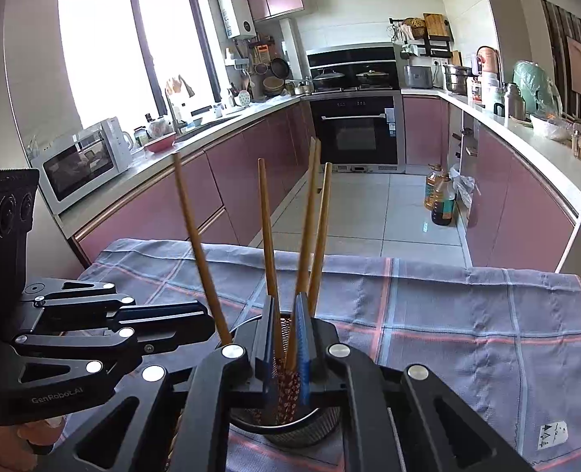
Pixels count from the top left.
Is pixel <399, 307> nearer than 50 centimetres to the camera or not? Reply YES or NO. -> YES
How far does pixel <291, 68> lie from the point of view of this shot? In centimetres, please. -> 239.9 centimetres
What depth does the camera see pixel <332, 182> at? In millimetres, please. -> 2308 millimetres
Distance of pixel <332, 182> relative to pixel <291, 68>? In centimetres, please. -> 141.4 centimetres
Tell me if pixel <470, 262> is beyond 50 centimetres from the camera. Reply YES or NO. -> YES
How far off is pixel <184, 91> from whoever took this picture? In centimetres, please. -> 130.7 centimetres
